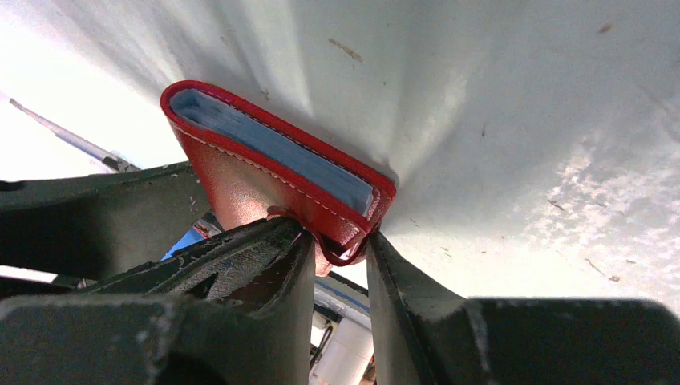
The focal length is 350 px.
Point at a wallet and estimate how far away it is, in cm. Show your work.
Pixel: (275, 172)
Endpoints: (174, 132), (368, 234)
Span in the image = sqrt((368 - 174)**2 + (234 - 132)**2) = 219 px
True span ~ 7.2 cm
Distance from the camera = focal length * true span / span in the image = 350 * 7.2 / 219 = 11.5 cm
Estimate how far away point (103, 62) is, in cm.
15.4
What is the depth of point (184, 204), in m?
0.160
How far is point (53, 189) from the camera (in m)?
0.128
